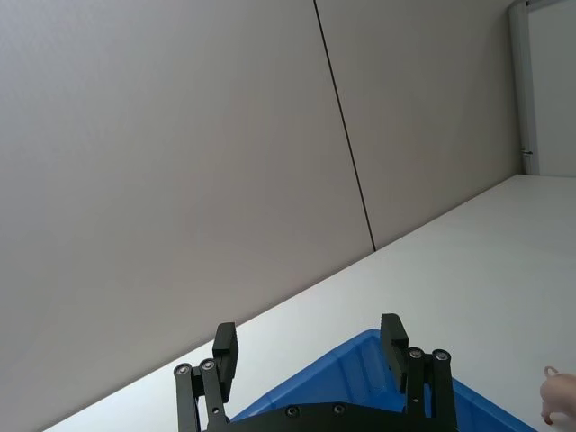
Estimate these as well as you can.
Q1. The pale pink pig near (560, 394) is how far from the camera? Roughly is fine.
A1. From the lens, the pale pink pig near (560, 394) is about 0.27 metres away.

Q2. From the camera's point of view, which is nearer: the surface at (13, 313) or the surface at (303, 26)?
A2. Between the surface at (13, 313) and the surface at (303, 26), the lens is nearest to the surface at (13, 313).

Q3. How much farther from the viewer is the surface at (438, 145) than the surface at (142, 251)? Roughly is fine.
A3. Taking the surface at (142, 251) as the reference, the surface at (438, 145) is farther away by 0.23 metres.

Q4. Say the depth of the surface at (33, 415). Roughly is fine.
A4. The surface at (33, 415) lies at roughly 0.44 metres from the camera.

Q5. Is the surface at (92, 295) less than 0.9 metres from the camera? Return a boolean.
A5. true

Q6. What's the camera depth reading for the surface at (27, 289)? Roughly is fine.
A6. Relative to the camera, the surface at (27, 289) sits at a depth of 0.42 metres.

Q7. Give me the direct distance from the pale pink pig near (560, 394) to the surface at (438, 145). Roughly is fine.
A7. In the real scene, the pale pink pig near (560, 394) and the surface at (438, 145) are separated by 0.52 metres, point to point.

